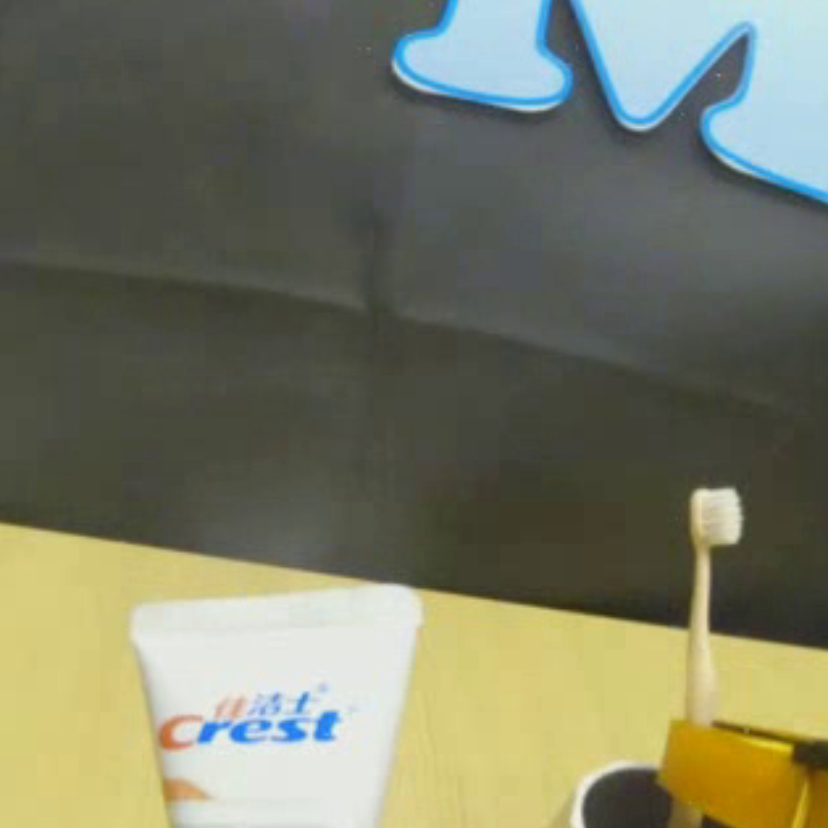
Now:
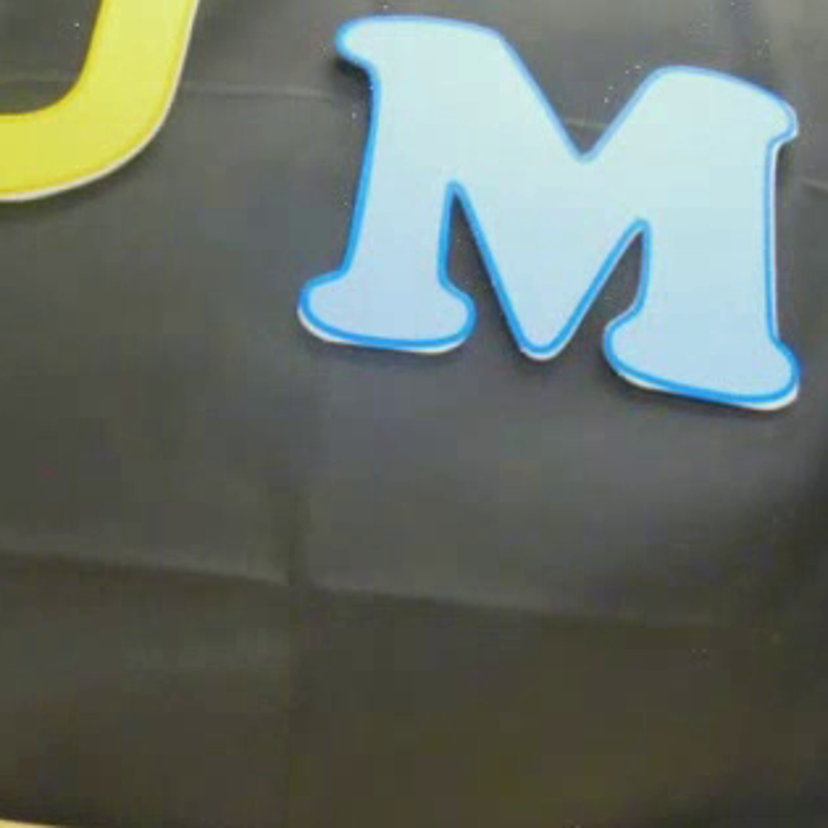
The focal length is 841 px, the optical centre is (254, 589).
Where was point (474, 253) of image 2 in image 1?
[574, 28]
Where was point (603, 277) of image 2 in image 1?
[705, 66]
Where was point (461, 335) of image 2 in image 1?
[556, 98]
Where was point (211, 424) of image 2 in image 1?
[300, 161]
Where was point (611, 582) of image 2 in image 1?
[689, 354]
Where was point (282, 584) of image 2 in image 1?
[362, 320]
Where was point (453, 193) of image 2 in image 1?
out of view
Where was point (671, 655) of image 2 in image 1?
[741, 437]
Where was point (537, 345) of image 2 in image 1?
[633, 117]
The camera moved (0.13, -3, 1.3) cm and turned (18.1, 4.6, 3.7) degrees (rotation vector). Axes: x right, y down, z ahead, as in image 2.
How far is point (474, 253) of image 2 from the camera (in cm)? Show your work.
Match in image 1: (574, 28)
Lens distortion: too large to triangulate
Estimated depth: about 61.0 cm
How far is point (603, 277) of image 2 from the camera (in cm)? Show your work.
Match in image 1: (705, 66)
Lens distortion: too large to triangulate
Estimated depth: about 60.7 cm
